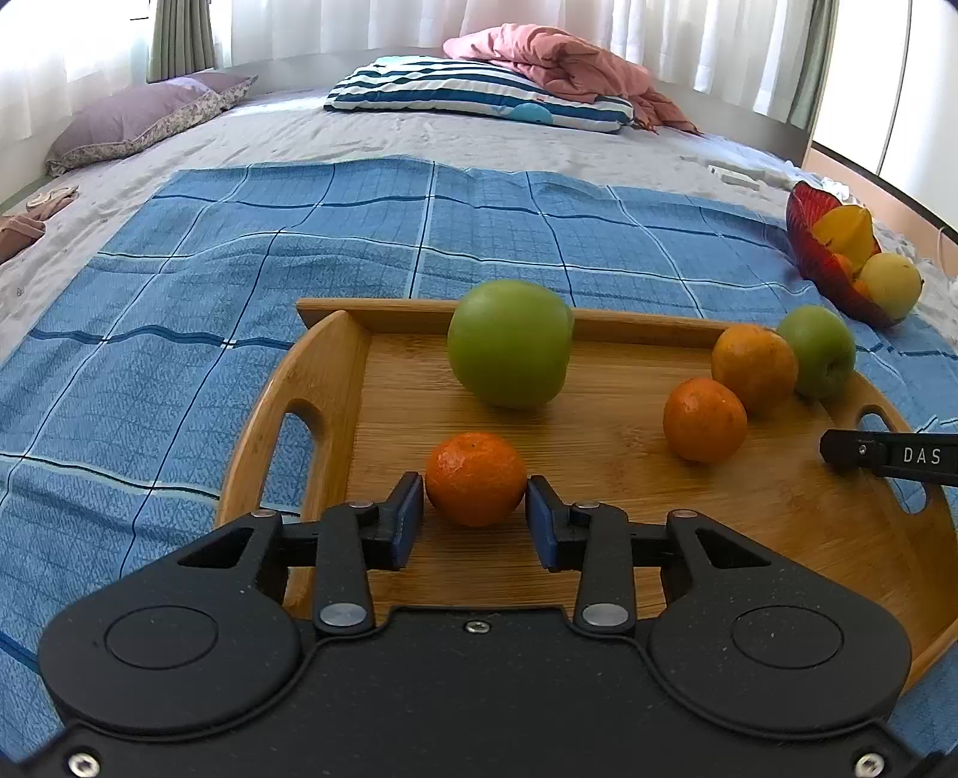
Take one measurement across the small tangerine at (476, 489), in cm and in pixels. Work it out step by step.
Actual span ≈ 3.4 cm
Edge pixels: (476, 432), (476, 527)
Span in the image = 527 - 432 = 95 px
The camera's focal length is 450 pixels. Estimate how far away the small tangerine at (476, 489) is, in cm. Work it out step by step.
Depth = focal length × actual span / span in the image = 450 × 3.4 / 95 = 16.1 cm
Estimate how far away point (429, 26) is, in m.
1.084
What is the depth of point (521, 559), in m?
0.154
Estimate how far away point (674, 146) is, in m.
0.875
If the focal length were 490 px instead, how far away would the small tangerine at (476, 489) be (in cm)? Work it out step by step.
Depth = focal length × actual span / span in the image = 490 × 3.4 / 95 = 17.5 cm
